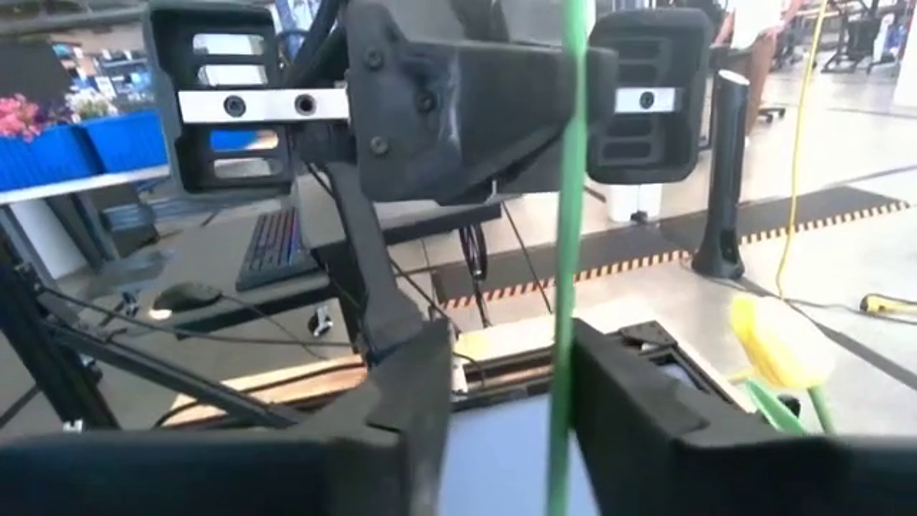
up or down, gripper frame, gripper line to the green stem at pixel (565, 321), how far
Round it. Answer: up: 1 cm
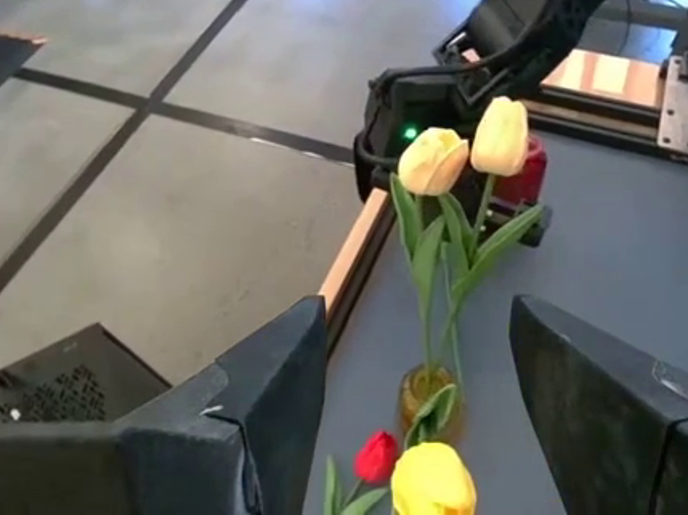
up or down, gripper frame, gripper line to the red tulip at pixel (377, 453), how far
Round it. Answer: down: 29 cm
